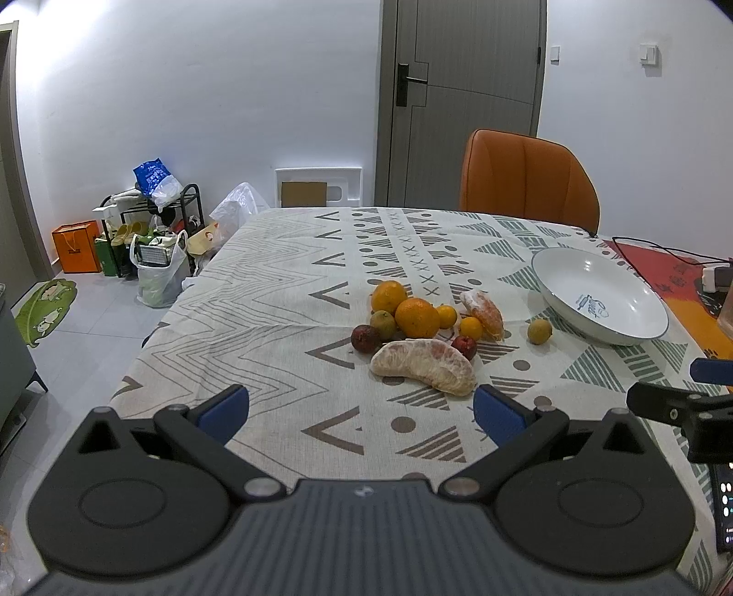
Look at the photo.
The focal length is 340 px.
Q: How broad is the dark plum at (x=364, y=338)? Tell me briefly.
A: That'd be about 2.7 cm.
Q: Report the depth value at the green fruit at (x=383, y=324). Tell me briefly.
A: Estimated at 30.9 cm.
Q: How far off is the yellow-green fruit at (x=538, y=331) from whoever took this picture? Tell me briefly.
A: 31.2 cm from the camera.
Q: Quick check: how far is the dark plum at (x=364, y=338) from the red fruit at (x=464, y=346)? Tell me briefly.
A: That's roughly 8.9 cm.
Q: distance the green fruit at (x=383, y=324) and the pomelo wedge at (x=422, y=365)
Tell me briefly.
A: Close to 5.4 cm.
